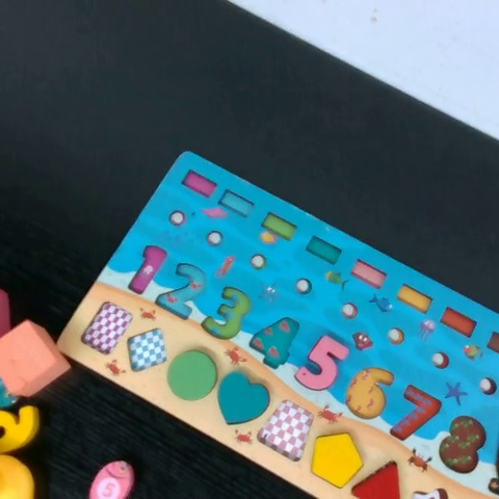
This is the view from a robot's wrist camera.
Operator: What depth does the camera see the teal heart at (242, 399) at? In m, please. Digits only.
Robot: 0.444
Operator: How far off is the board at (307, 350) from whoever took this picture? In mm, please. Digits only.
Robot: 462
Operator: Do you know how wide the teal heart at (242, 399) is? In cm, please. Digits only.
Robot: 3.5
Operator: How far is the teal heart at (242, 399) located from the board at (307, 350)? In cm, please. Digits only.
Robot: 5.9
